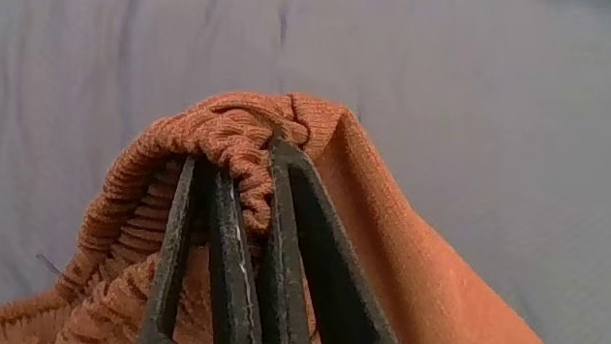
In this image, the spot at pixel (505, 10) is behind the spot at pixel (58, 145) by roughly 27.1 centimeters.
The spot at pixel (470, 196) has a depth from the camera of 53.2 centimeters.
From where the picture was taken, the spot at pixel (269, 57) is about 50.0 centimeters away.
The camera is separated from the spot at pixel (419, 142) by 53.2 centimeters.
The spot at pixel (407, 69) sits 56.3 centimeters from the camera.
